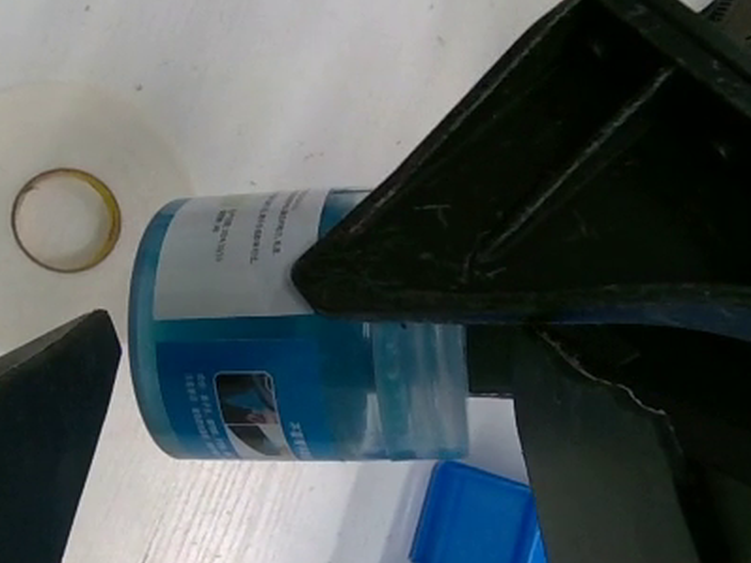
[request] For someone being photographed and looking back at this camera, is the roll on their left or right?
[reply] right
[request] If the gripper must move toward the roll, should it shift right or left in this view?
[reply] left
